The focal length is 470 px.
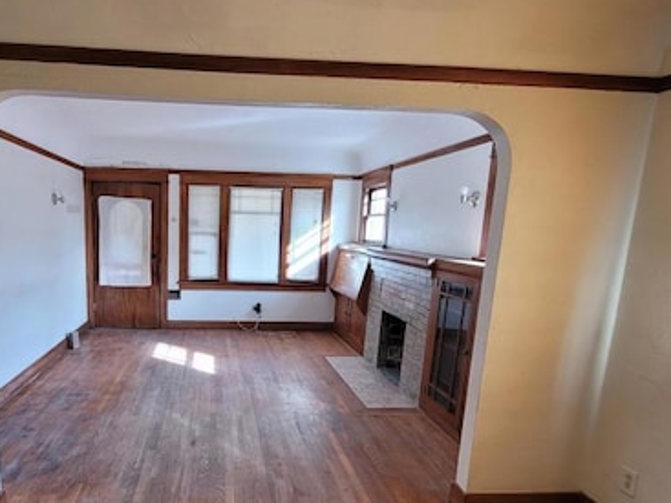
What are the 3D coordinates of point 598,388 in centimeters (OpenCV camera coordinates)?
(127, 70, 252)

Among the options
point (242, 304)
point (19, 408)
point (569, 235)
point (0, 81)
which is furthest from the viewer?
point (242, 304)

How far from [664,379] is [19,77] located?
2950 millimetres

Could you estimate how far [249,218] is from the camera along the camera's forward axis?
241 inches

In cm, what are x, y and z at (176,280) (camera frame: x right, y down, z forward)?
(-213, 40, 591)

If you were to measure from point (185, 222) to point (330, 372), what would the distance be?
2761mm

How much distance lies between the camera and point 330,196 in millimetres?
6328

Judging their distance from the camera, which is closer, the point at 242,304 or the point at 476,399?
the point at 476,399

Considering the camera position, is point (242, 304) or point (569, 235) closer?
point (569, 235)

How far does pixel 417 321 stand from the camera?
4090 millimetres

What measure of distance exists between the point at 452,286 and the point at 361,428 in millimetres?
1229

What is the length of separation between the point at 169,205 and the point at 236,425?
349 centimetres

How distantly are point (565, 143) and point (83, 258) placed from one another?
5217mm

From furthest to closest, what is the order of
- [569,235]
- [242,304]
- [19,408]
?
[242,304] → [19,408] → [569,235]

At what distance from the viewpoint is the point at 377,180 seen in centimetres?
582

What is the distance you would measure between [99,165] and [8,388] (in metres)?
3.13

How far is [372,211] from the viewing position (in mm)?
6069

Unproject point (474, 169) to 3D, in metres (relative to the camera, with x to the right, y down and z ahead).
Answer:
(0.99, -0.59, 3.83)

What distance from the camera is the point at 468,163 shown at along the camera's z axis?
12.8ft

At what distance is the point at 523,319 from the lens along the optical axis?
7.87 ft

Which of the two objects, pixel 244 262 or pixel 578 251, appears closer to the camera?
pixel 578 251

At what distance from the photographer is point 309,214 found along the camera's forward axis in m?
6.31

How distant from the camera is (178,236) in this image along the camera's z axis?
5.87m
